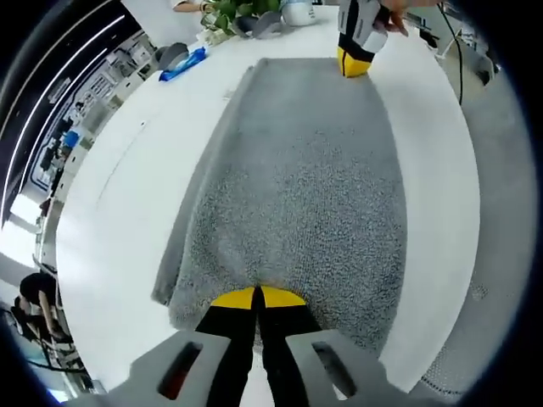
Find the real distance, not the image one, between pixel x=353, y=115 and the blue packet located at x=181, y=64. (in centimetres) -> 53.7 centimetres
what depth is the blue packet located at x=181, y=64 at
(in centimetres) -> 37.4 centimetres
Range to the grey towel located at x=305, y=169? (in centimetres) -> 14.0 centimetres
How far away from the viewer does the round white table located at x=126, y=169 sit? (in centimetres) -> 25.6 centimetres
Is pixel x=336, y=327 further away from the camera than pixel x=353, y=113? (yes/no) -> no
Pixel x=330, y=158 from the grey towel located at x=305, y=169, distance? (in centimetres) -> 2.3 centimetres
